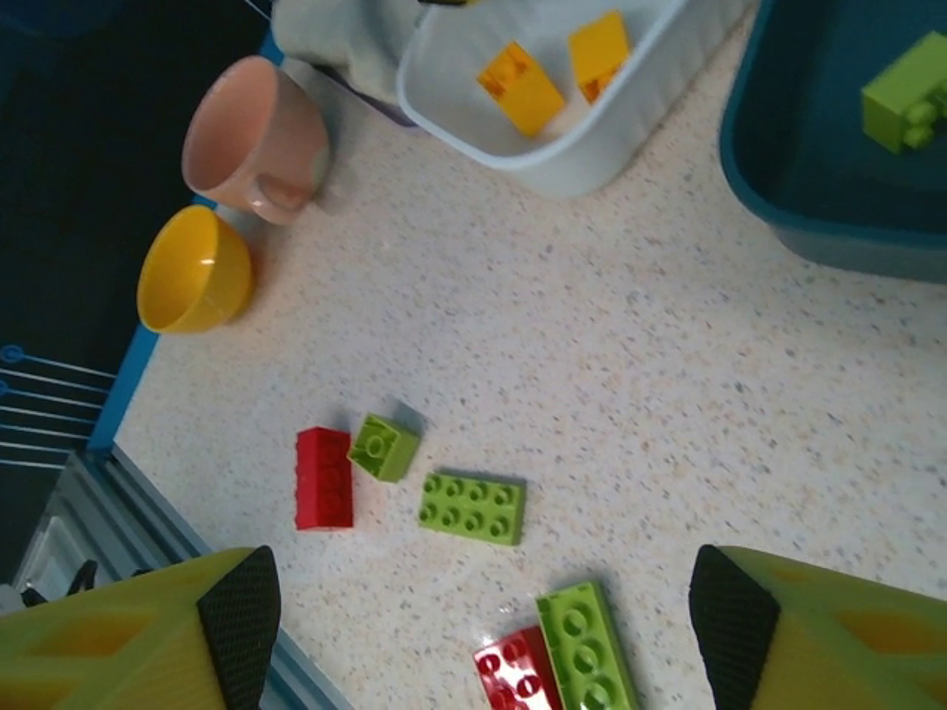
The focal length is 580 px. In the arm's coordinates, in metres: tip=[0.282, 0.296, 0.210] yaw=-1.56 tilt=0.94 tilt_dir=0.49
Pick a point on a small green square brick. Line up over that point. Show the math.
Small green square brick: at (382, 450)
Where the gripper would land: (728, 565)
Offset right in the image ≈ -0.183 m
Offset up in the image ≈ 0.067 m
Image right, in the arm's axes = (cos(yaw), sin(yaw)) = (cos(-1.56), sin(-1.56)) = (0.011, -1.000)
Image up, in the arm's axes = (-sin(yaw), cos(yaw)) = (1.000, 0.011)
Move = offset right × image right + offset up × image up = -0.183 × (0.011, -1.000) + 0.067 × (1.000, 0.011) = (0.065, 0.184) m
New position = tip + move = (0.282, 0.296) + (0.065, 0.184) = (0.347, 0.480) m
Length of the move = √(0.065² + 0.184²) = 0.195 m
Already lined up (within 0.02 m)? 0.195 ≥ 0.02, so no
